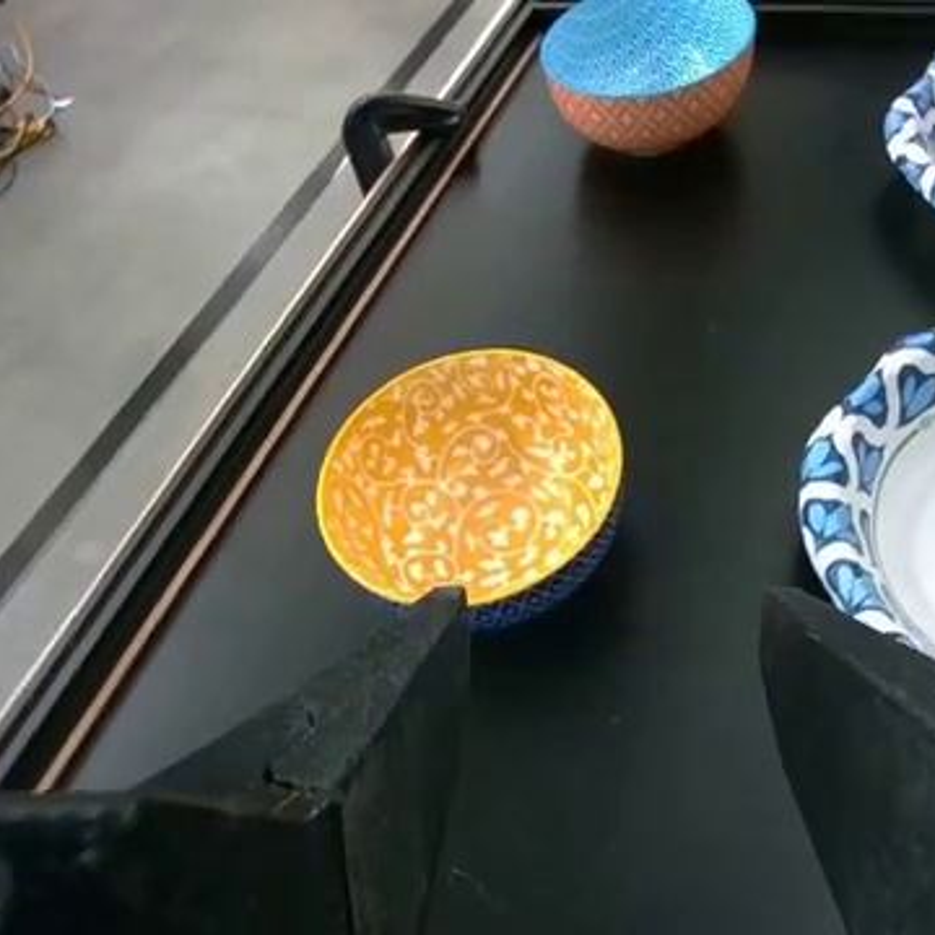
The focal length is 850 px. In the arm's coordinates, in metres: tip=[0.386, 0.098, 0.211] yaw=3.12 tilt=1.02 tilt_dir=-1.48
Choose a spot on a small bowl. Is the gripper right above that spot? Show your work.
Small bowl: pixel (471, 468)
Where the gripper would land: (693, 924)
Error right in the picture ≈ -0.077 m
Error up in the picture ≈ 0.181 m
Picture right, in the arm's axes = (cos(yaw), sin(yaw)) = (cos(3.12), sin(3.12)) = (-1.000, 0.022)
Picture up, in the arm's axes = (-sin(yaw), cos(yaw)) = (-0.022, -1.000)
Move = error right × picture right + error up × picture up = -0.077 × (-1.000, 0.022) + 0.181 × (-0.022, -1.000) = (0.073, -0.183) m
Goal = tip + move = (0.386, 0.098) + (0.073, -0.183) = (0.459, -0.085) m
Length of the move = √(0.073² + (-0.183)²) = 0.197 m
Lined up (within 0.02 m)? 0.197 ≥ 0.02, so no
